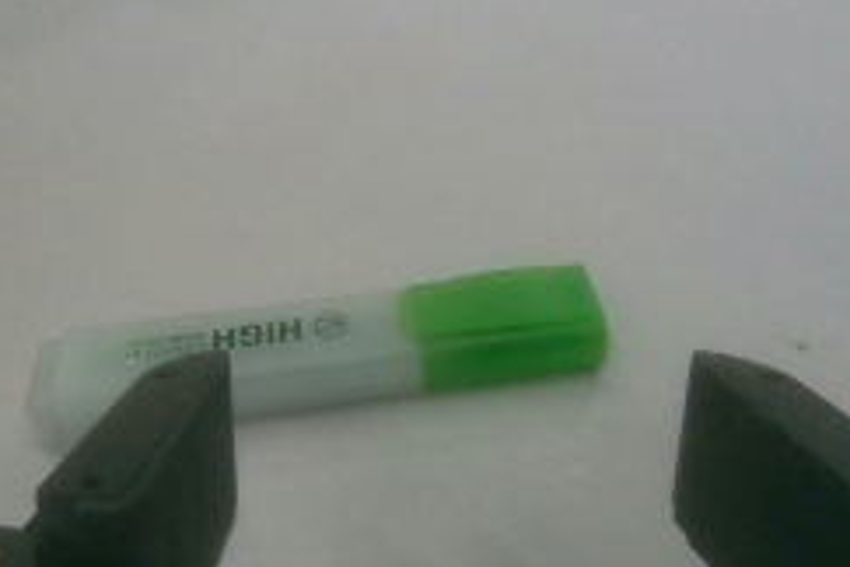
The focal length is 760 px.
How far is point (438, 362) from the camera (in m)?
0.164
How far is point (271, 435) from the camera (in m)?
0.163
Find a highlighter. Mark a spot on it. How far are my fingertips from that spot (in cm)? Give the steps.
Where the fingertips would meet: pixel (450, 393), depth ≈ 11.2 cm
Highlighter: pixel (327, 348), depth ≈ 16.8 cm
Forward = object depth - fingertip depth = 16.8 - 11.2 = 5.6 cm
Right of the fingertips ≈ -2.3 cm
Down from the fingertips ≈ -0.7 cm
Distance = √(forward² + right² + down²) = √(5.6² + (-2.3)² + (-0.7)²) = 6.1 cm
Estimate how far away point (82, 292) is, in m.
0.202
